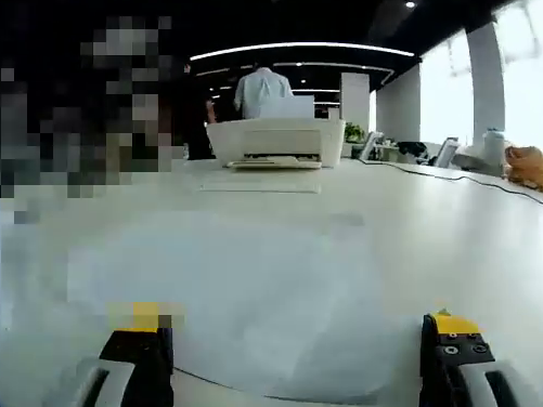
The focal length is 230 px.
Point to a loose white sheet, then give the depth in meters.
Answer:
(274, 298), 0.139 meters

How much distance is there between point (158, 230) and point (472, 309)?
314mm

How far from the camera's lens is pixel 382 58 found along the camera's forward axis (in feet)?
12.664

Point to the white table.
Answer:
[513, 265]

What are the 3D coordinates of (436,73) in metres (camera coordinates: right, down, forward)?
(2.627, -2.248, 2.589)

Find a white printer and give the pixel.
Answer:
(274, 141)

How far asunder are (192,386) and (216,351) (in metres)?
0.025

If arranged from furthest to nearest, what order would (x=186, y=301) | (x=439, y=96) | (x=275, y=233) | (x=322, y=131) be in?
(x=439, y=96) → (x=322, y=131) → (x=275, y=233) → (x=186, y=301)

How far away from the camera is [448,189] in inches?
16.32

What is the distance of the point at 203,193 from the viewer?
0.424 metres

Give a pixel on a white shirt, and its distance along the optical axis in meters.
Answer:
[263, 87], 1.840 meters

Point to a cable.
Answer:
(491,184)

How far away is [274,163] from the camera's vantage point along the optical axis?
62.5 centimetres

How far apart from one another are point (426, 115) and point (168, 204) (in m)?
4.343

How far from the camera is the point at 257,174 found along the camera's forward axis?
1.908 feet

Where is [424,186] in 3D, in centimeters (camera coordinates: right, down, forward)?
(35.3, -4.4, 44.6)

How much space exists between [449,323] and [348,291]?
0.252 ft

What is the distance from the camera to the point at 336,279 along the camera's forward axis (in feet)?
0.506

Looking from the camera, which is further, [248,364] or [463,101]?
[463,101]

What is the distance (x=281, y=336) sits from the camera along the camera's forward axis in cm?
10.7

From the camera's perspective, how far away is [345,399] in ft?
0.215

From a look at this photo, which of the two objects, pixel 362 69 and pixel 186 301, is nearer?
pixel 186 301
